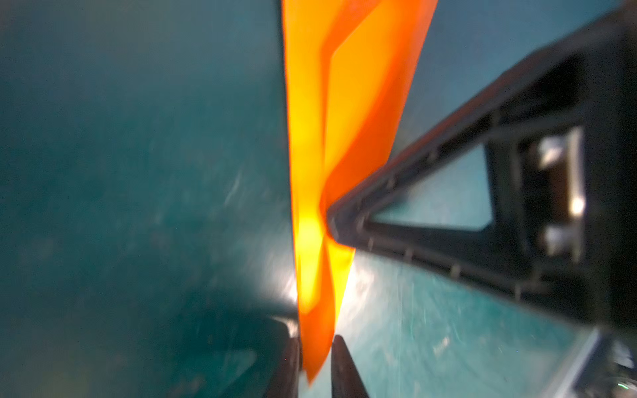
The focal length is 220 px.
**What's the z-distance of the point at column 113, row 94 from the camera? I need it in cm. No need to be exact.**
That's 7 centimetres.

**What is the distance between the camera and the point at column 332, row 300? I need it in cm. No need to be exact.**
Its depth is about 10 centimetres.

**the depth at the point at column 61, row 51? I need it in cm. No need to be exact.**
The point at column 61, row 51 sits about 6 centimetres away.

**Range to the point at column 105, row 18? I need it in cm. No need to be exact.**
I'd say 7 centimetres.

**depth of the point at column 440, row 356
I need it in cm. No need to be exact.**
14 centimetres from the camera.

